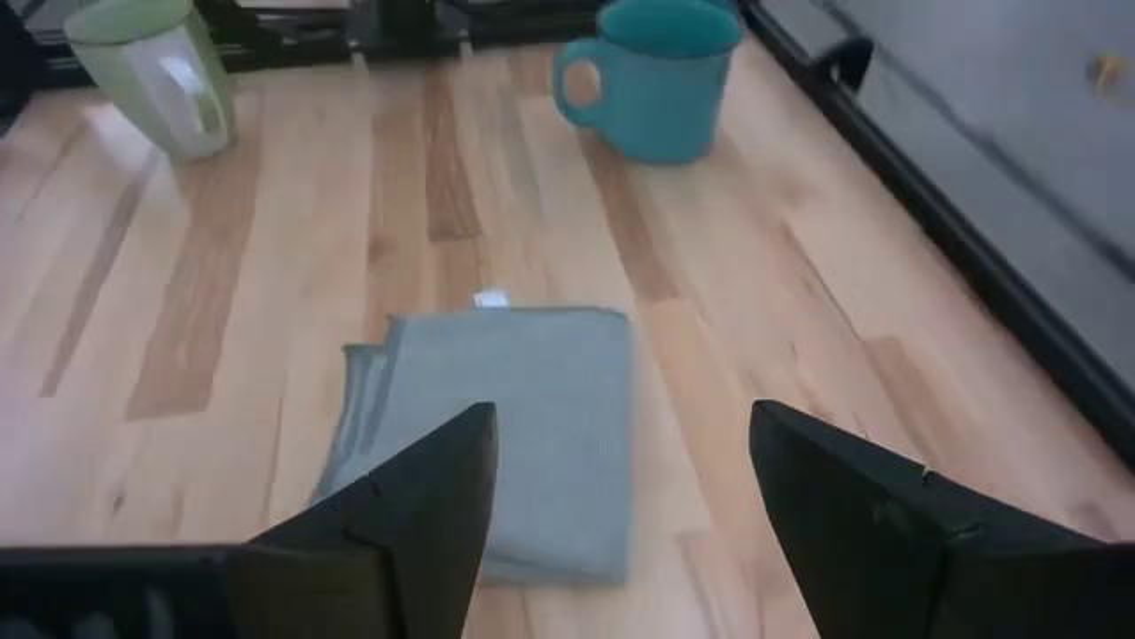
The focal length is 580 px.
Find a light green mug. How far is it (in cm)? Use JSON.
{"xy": [139, 38], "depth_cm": 40.1}
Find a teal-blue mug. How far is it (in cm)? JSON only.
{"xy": [657, 98], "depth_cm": 42.7}
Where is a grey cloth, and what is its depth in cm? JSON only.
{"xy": [538, 361], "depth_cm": 33.2}
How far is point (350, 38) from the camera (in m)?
0.57
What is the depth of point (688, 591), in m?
0.27
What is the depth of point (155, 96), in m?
0.42
